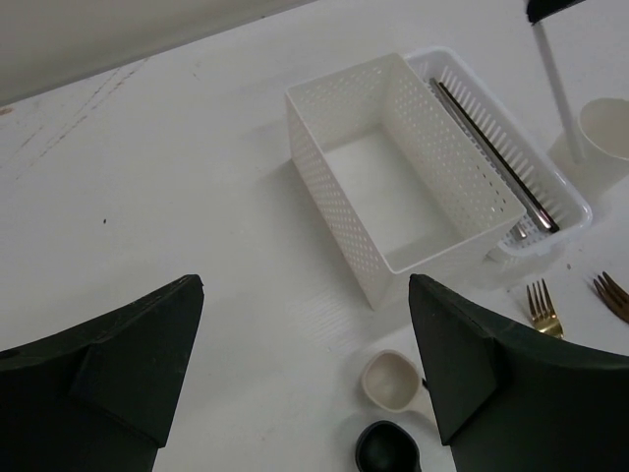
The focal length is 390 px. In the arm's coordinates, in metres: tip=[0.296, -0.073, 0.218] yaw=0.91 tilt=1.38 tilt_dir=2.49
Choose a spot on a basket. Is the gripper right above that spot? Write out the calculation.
Basket: pixel (409, 197)
Spot straight below the gripper: (314, 373)
Error right in the image ≈ 0.101 m
Error up in the image ≈ 0.177 m
Image right, in the arm's axes = (cos(yaw), sin(yaw)) = (cos(0.91), sin(0.91)) = (0.614, 0.790)
Image up, in the arm's axes = (-sin(yaw), cos(yaw)) = (-0.790, 0.614)
Move = error right × image right + error up × image up = 0.101 × (0.614, 0.790) + 0.177 × (-0.790, 0.614) = (-0.078, 0.188) m
New position = tip + move = (0.296, -0.073) + (-0.078, 0.188) = (0.218, 0.115) m
Distance to move = √((-0.078)² + 0.188²) = 0.204 m
Lined up (within 0.02 m)? 0.204 ≥ 0.02, so no
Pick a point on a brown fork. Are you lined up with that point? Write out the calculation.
Brown fork: pixel (544, 319)
Spot straight below the gripper: (314, 373)
Error right in the image ≈ 0.214 m
Error up in the image ≈ 0.046 m
Image right, in the arm's axes = (cos(yaw), sin(yaw)) = (cos(0.91), sin(0.91)) = (0.614, 0.790)
Image up, in the arm's axes = (-sin(yaw), cos(yaw)) = (-0.790, 0.614)
Move = error right × image right + error up × image up = 0.214 × (0.614, 0.790) + 0.046 × (-0.790, 0.614) = (0.095, 0.197) m
New position = tip + move = (0.296, -0.073) + (0.095, 0.197) = (0.391, 0.124) m
Distance to move = √(0.095² + 0.197²) = 0.219 m
Lined up (within 0.02 m)? 0.219 ≥ 0.02, so no
